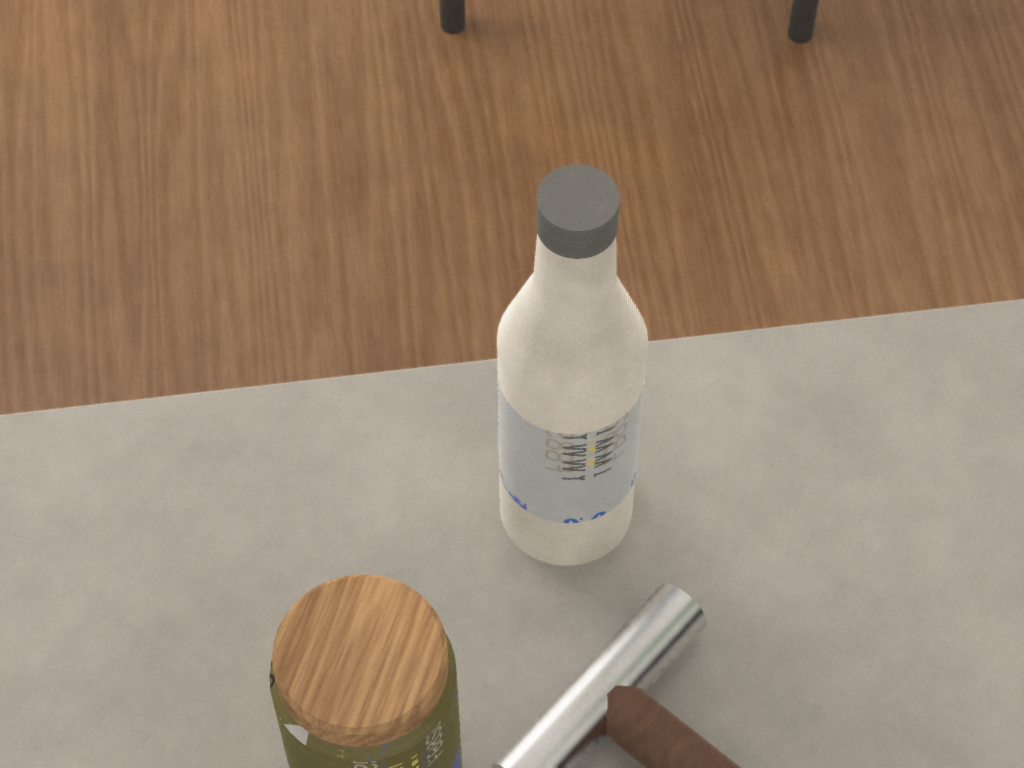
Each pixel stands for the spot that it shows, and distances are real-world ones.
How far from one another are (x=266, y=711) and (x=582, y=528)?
0.513 ft

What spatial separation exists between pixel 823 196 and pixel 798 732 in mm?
1352

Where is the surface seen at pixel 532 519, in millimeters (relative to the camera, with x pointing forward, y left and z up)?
(910, -9, -58)

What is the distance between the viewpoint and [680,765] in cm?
86.3

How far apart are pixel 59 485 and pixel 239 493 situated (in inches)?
3.24

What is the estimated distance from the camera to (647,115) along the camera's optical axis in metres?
2.245

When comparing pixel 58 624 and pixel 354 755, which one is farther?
pixel 58 624

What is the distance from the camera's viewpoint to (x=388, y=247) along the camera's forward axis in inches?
84.83

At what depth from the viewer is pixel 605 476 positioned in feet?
2.878

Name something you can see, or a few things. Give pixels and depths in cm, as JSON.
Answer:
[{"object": "jar", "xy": [365, 679], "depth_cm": 75.1}]

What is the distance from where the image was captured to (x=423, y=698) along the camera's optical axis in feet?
2.453

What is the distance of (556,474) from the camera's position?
86.9 centimetres

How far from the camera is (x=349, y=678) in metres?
0.752

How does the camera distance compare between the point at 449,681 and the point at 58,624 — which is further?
the point at 58,624

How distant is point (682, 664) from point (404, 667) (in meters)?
0.195

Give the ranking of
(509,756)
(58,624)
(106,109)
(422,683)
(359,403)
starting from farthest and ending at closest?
1. (106,109)
2. (359,403)
3. (58,624)
4. (509,756)
5. (422,683)

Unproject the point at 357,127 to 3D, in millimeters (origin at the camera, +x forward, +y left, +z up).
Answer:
(2238, 164, 272)

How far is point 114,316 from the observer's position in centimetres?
211.1
